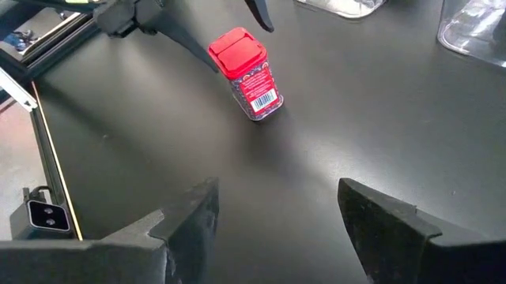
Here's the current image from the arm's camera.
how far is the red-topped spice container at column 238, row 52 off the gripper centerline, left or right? 29 mm to the left
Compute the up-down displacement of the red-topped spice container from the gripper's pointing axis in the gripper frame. 51 mm up
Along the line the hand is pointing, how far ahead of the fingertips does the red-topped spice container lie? Approximately 180 mm
